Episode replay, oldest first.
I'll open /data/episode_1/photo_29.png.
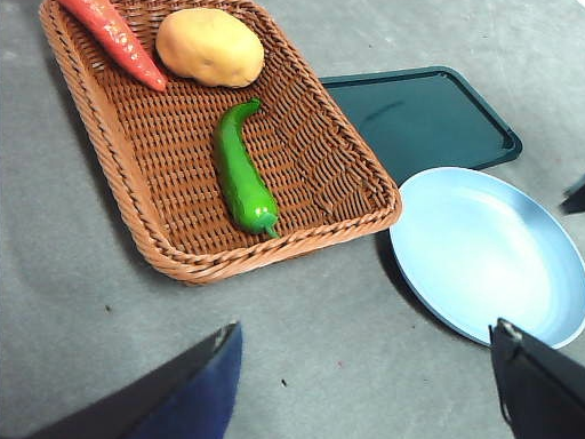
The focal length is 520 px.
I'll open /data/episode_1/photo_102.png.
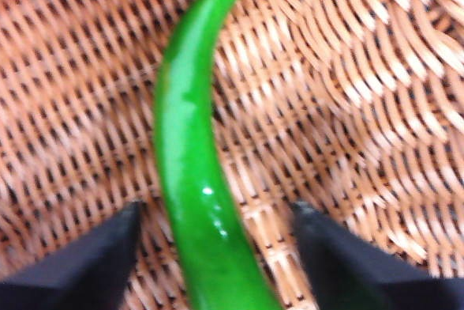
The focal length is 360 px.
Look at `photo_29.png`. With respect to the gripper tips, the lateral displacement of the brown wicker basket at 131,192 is 147 mm left.
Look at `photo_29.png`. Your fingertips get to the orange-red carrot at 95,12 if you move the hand 211 mm left, 91 mm up and 322 mm forward.
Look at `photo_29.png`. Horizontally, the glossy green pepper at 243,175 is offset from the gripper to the left.
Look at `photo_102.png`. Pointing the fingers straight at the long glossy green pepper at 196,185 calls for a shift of 7 mm left and 15 mm up.
